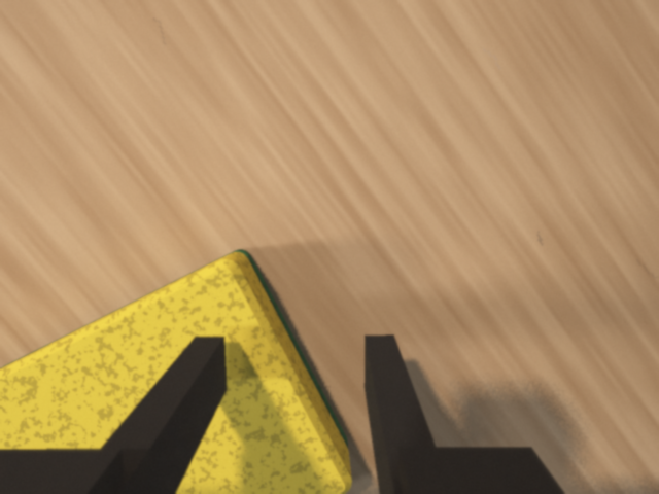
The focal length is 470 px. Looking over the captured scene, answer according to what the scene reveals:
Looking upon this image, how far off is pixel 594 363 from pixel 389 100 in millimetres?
107

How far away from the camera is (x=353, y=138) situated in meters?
0.14

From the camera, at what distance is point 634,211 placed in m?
0.15

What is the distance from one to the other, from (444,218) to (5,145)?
135mm

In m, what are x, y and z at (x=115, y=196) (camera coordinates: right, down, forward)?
(-0.065, -0.016, 0.142)

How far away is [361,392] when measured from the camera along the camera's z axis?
15.1 centimetres

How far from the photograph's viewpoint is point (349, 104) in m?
0.14

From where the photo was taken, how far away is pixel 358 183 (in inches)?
5.64

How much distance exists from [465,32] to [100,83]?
0.11 meters

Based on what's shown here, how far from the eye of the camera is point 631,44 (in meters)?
0.14

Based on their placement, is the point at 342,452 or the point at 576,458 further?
the point at 576,458

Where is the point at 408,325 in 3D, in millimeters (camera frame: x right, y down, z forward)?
(25, 25, 149)

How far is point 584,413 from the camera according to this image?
0.503 ft

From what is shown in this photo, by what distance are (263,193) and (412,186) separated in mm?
46

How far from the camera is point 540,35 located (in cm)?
13.9
